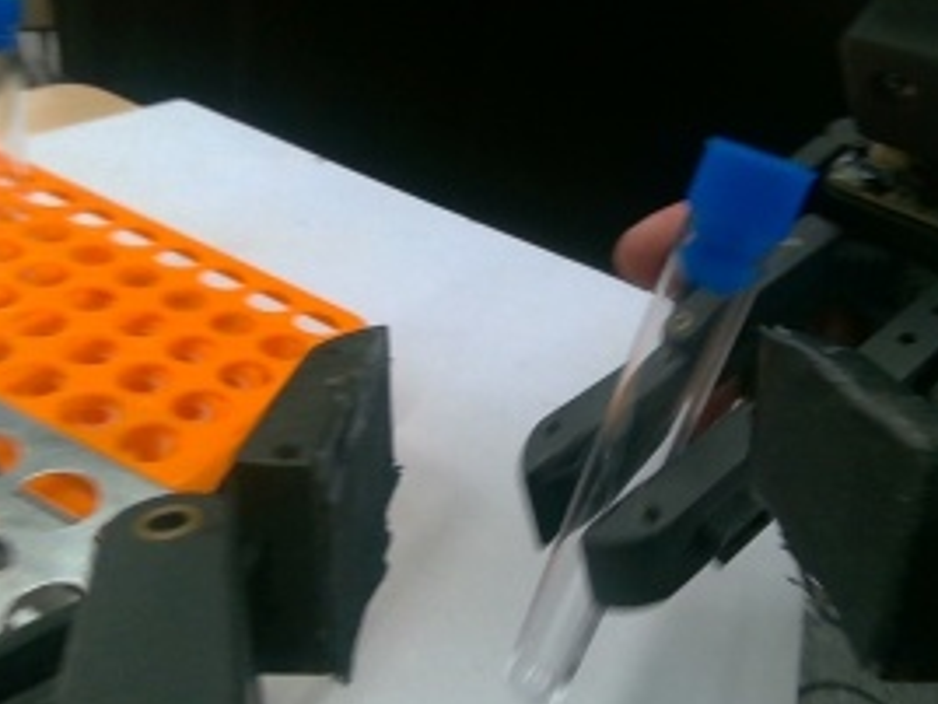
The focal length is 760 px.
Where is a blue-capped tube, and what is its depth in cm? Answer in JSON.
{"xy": [747, 194], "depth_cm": 10.4}
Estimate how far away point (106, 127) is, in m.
0.501
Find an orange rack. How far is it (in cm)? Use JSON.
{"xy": [127, 334], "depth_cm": 27.3}
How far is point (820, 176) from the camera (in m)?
0.178
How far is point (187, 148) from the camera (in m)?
0.504
